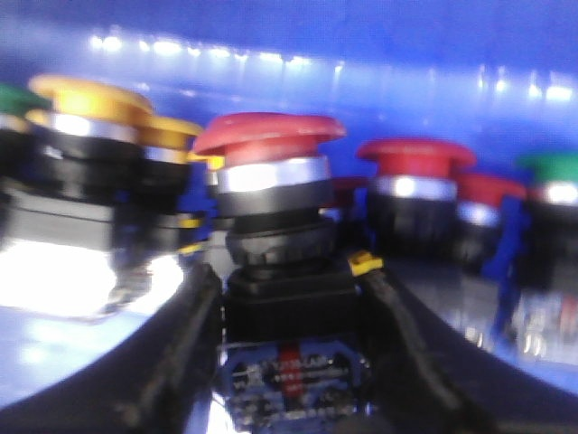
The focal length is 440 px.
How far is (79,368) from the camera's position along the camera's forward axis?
0.670 ft

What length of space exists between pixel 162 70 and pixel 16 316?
0.133 meters

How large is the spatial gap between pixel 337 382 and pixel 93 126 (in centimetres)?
11.0

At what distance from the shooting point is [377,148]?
140 millimetres

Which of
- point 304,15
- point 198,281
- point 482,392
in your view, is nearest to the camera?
point 482,392

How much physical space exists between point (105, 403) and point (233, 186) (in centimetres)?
6.1

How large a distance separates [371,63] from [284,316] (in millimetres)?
131

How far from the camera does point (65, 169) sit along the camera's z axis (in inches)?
5.86

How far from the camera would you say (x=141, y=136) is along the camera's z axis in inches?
6.54

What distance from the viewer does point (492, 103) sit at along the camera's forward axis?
0.625ft

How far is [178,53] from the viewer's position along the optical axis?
207mm

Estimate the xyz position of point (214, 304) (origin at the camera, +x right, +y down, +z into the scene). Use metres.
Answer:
(-0.018, 0.026, 0.106)

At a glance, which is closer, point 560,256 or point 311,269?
point 311,269

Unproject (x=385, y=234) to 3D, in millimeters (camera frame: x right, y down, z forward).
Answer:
(31, 12, 142)

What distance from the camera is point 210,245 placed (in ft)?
0.526

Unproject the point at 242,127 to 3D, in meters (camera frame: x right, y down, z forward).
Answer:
(-0.011, -0.016, 0.101)

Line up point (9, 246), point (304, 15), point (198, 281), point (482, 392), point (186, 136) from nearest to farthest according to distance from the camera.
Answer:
point (482, 392)
point (198, 281)
point (9, 246)
point (186, 136)
point (304, 15)

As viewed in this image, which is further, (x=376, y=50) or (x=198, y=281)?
(x=376, y=50)

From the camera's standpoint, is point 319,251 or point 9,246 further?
point 9,246

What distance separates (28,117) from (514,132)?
20.5 centimetres

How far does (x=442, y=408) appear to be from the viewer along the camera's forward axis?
0.227 feet

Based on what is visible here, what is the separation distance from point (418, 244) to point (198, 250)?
3.37 inches

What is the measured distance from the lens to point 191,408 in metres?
0.085
